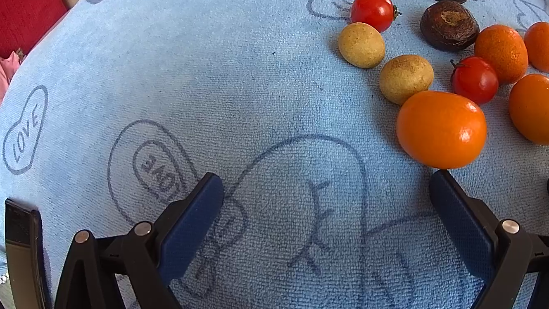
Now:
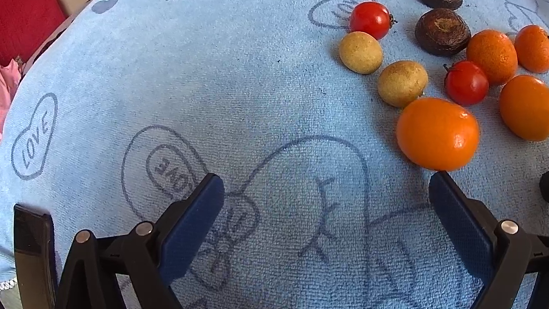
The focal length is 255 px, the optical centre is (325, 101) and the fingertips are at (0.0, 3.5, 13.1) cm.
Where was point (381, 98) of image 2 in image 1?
[383, 94]
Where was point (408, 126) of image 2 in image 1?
[410, 120]
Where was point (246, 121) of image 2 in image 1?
[237, 117]
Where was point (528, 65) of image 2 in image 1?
[537, 63]
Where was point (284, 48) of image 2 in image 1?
[280, 40]
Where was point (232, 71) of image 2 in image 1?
[224, 64]
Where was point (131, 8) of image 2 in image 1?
out of view
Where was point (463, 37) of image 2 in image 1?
[471, 32]
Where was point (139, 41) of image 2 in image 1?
[131, 32]
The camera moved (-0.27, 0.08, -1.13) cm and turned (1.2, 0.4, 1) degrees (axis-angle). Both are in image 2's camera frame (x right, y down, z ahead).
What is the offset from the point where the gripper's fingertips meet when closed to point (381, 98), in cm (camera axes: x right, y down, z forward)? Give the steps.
Match in image 1: (383, 94)
Lens distortion: small
Without the rotation = (383, 94) rotated by (-1.2, -0.4, -1) degrees = (381, 98)
Shift in x = 381 - 381 = 0 px, too small to triangulate
Depth by eye: about 14.0 cm
Right of the camera = (x - centre x) * depth / focal length = (381 - 325) * 14.0 / 255 = 3.1 cm
Down from the camera = (y - centre y) * depth / focal length = (98 - 101) * 14.0 / 255 = -0.2 cm
From the fingertips = (right, down, depth) - fingertips = (3.1, -0.2, 14.0) - (0.0, 3.5, 13.1) = (3.1, -3.7, 0.9) cm
Would the fingertips close on that exact spot? no
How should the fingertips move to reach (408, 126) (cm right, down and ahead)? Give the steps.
Match in image 1: (410, 120)
Lens distortion: small
Without the rotation = (410, 120) rotated by (-1.2, -0.4, -1) degrees = (409, 124)
Shift in y = 124 - 126 = -2 px, too small to triangulate
Depth by eye: about 11.1 cm
Right of the camera: about 3.8 cm
Down from the camera: about 1.1 cm
From the fingertips = (right, down, depth) - fingertips = (3.8, 1.1, 11.1) - (0.0, 3.5, 13.1) = (3.8, -2.4, -2.0) cm
Would the fingertips close on that exact spot? no
